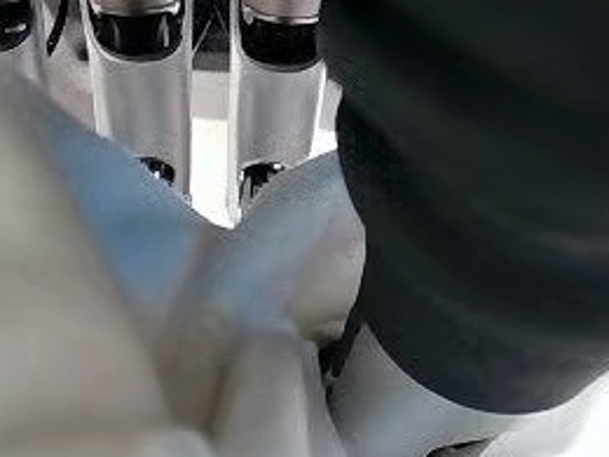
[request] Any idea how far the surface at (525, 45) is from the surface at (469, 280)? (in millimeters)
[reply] 29 mm
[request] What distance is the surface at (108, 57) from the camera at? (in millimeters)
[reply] 142 mm
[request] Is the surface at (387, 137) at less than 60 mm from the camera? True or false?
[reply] False
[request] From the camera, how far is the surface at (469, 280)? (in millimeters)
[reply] 83 mm
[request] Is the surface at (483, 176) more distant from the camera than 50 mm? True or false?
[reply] True
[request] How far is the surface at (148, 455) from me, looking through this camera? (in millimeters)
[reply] 99 mm
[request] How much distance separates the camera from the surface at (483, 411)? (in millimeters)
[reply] 104 mm
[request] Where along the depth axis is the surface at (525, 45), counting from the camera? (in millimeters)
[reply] 61 mm
